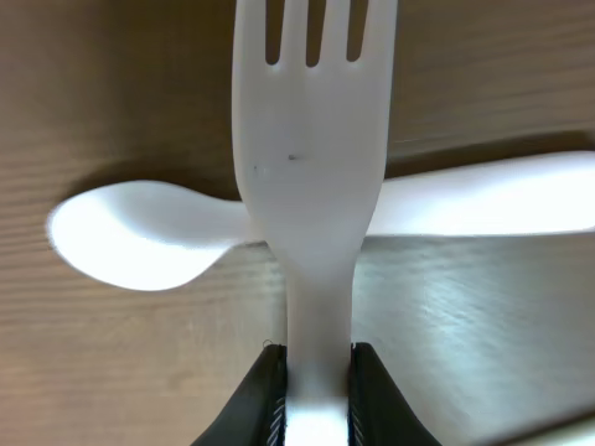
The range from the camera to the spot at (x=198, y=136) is 11 cm.
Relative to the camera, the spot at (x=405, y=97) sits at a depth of 10 cm.
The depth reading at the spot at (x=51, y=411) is 16 cm.
